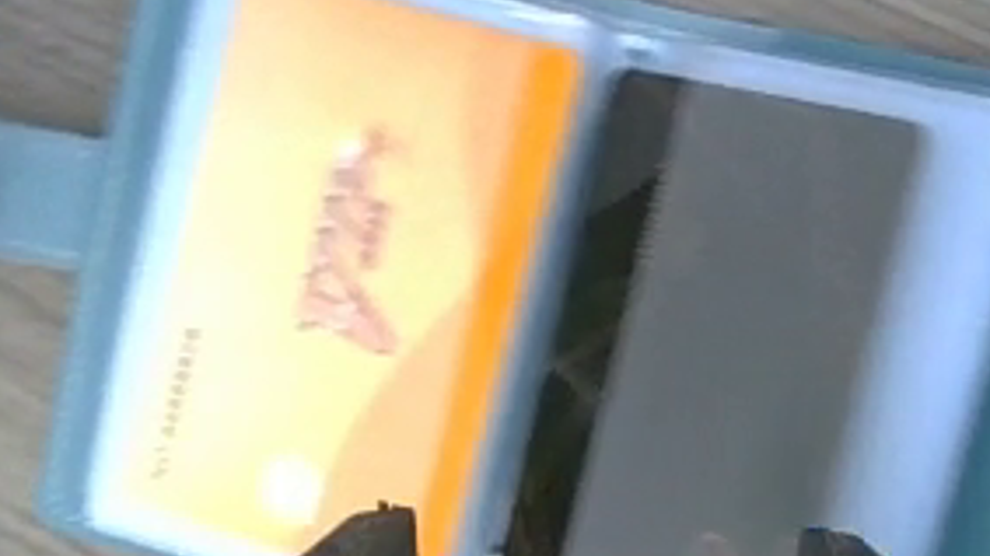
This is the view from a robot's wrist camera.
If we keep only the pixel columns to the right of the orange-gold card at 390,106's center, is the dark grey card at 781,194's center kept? Yes.
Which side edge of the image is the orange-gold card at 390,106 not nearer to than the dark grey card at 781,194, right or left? Right.
